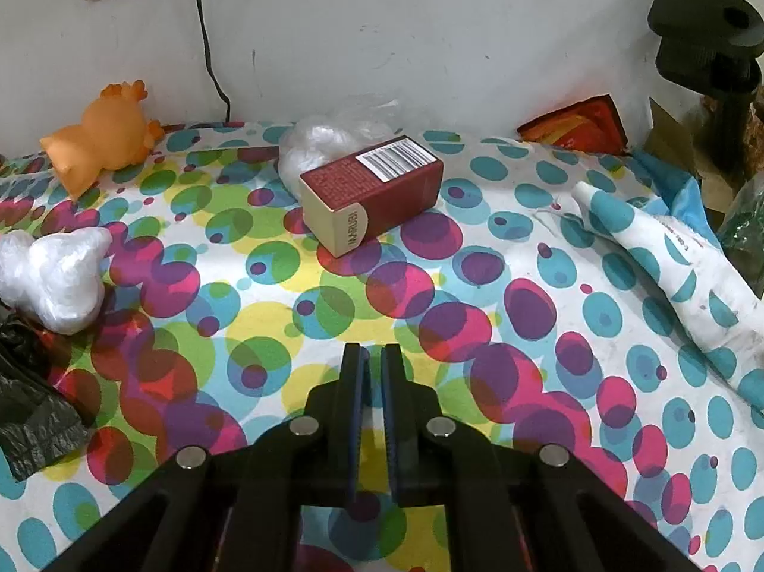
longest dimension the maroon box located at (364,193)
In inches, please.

2.6 in.

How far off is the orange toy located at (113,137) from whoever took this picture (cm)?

17.5 cm.

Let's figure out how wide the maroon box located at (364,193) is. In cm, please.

3.7 cm.

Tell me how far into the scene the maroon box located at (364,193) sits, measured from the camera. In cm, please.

14.6 cm.

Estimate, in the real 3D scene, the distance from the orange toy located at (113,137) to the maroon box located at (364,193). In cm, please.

16.4 cm.

